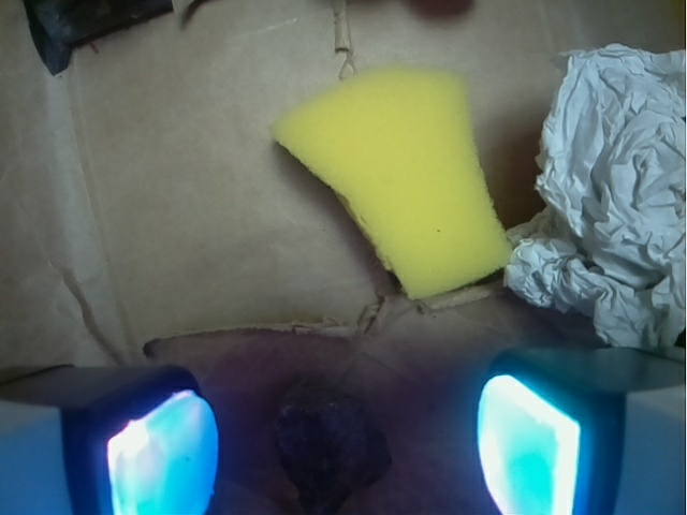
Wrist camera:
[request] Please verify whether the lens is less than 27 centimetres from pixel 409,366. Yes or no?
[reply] Yes.
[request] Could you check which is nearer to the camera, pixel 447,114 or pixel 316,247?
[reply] Pixel 447,114.
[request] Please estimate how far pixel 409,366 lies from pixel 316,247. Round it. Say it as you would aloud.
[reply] Five centimetres.
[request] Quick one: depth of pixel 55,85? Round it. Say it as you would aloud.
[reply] Eleven centimetres.
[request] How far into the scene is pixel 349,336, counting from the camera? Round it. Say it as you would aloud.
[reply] Eleven centimetres.
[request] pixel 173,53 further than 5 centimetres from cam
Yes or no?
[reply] Yes.
